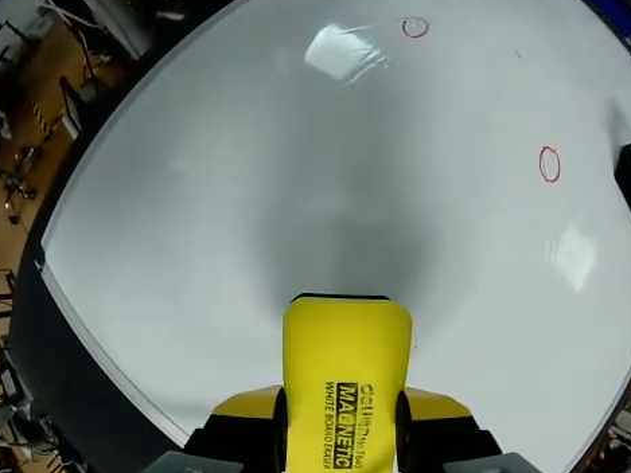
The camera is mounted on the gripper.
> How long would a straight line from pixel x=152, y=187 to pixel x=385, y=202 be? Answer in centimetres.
It's about 16 centimetres.
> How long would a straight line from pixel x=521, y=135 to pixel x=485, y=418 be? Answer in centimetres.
It's about 22 centimetres.
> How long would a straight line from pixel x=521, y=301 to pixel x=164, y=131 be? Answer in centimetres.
It's about 29 centimetres.
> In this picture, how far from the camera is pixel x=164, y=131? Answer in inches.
7 inches, roughly.
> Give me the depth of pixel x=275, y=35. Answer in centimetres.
About 19 centimetres.
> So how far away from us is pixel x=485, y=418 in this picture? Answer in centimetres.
Depth: 15 centimetres.
